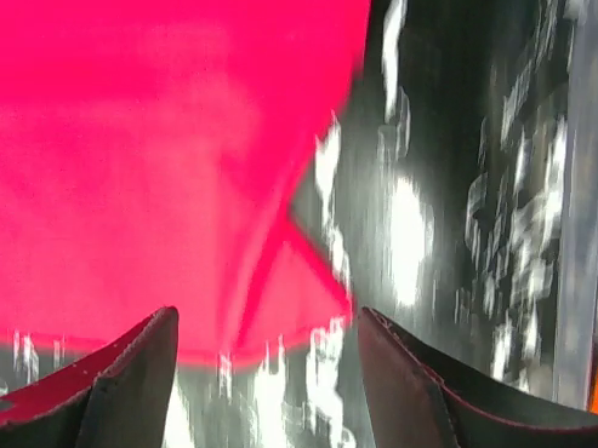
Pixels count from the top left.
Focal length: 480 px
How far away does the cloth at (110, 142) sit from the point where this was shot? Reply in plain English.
Measured from the camera, the cloth at (110, 142) is 29 cm away.
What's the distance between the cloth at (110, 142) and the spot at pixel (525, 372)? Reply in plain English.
The spot at pixel (525, 372) lies at a distance from the cloth at (110, 142) of about 30 cm.
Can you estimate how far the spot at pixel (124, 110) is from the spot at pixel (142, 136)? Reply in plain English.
The Euclidean distance from the spot at pixel (142, 136) to the spot at pixel (124, 110) measures 2 cm.
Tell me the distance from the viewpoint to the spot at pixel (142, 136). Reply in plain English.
Seen from the camera, the spot at pixel (142, 136) lies at a depth of 29 cm.
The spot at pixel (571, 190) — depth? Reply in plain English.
The distance from the camera to the spot at pixel (571, 190) is 25 cm.
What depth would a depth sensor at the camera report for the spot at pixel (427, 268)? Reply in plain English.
The spot at pixel (427, 268) is at a depth of 29 cm.
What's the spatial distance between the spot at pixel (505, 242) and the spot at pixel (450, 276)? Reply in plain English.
Going straight from the spot at pixel (505, 242) to the spot at pixel (450, 276) covers 4 cm.
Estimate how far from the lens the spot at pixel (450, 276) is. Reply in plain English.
The camera depth at the spot at pixel (450, 276) is 29 cm.
